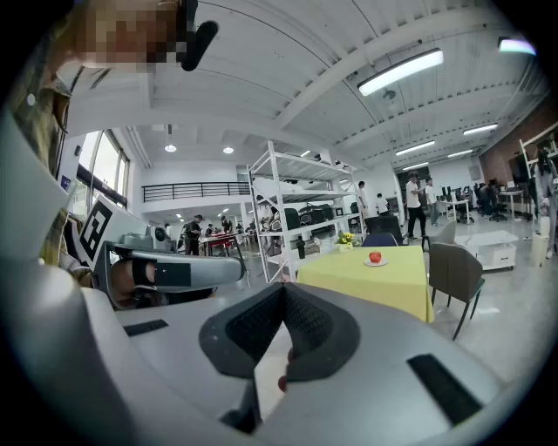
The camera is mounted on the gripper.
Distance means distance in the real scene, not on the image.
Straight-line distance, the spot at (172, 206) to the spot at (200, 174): 2.24 metres.
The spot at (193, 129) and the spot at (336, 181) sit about 5.16 metres from each other.
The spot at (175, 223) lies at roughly 6.82 metres from the camera.
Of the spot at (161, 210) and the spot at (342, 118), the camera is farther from the spot at (161, 210).
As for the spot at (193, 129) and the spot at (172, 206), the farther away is the spot at (172, 206).
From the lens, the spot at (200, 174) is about 6.27 metres away.
